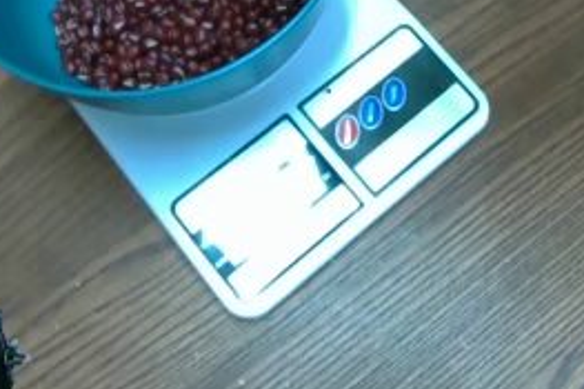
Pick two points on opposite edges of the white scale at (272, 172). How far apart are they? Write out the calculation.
Actual size ≈ 15.2 cm
Opposite edges: (158, 219), (419, 22)
Size in the image = sqrt((419 - 158)^2 + (219 - 22)^2) = 327 px
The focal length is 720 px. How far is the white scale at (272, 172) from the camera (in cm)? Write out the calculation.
Depth = focal length * actual size / size in the image = 720 * 15.2 / 327 = 33.5 cm
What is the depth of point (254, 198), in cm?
32.2
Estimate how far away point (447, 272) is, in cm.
32.7
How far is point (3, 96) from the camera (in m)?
0.37
